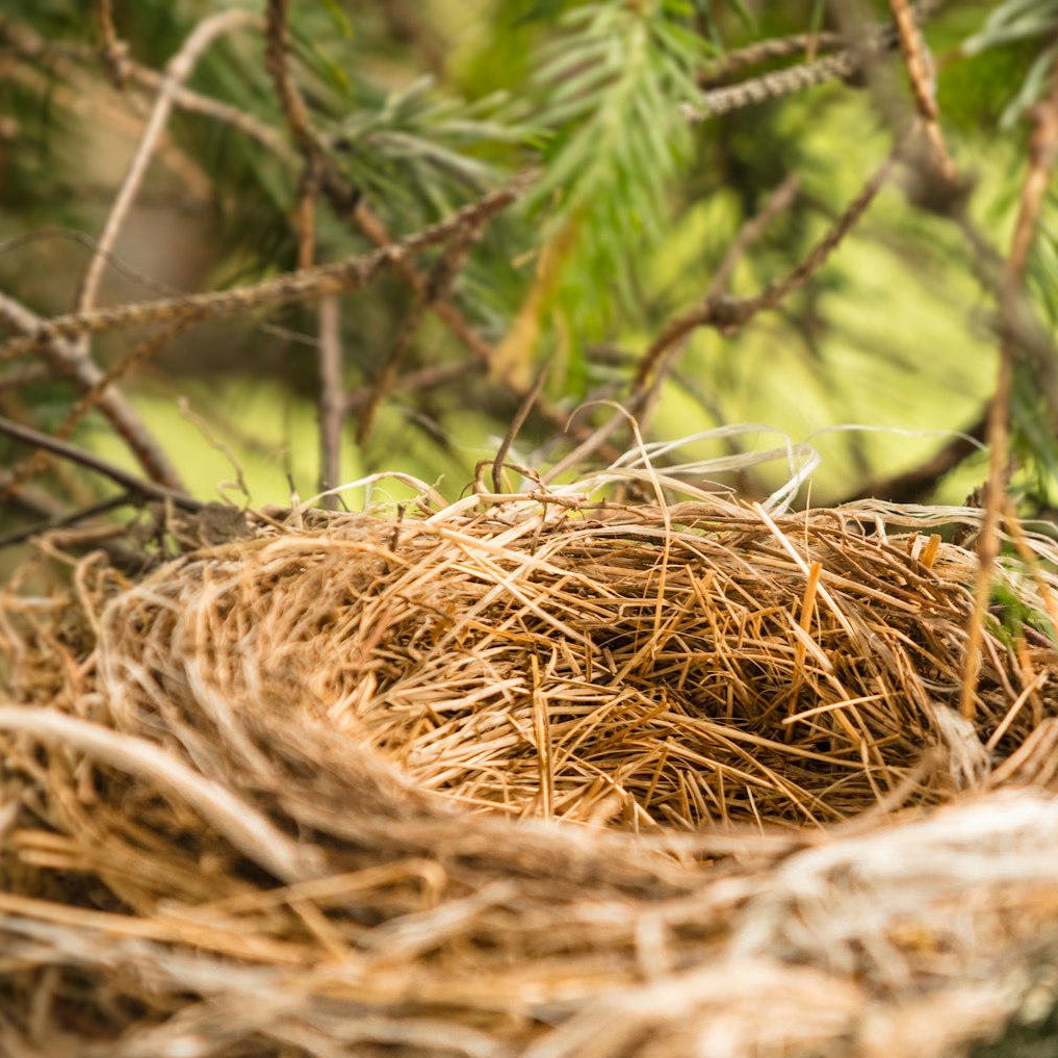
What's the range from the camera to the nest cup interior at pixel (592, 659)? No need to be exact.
15 centimetres
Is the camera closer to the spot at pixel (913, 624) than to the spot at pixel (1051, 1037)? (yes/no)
No
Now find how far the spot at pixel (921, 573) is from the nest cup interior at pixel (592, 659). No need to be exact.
3 centimetres
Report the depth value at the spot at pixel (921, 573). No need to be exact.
14 centimetres
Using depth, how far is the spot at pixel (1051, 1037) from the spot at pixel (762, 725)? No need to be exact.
7 centimetres
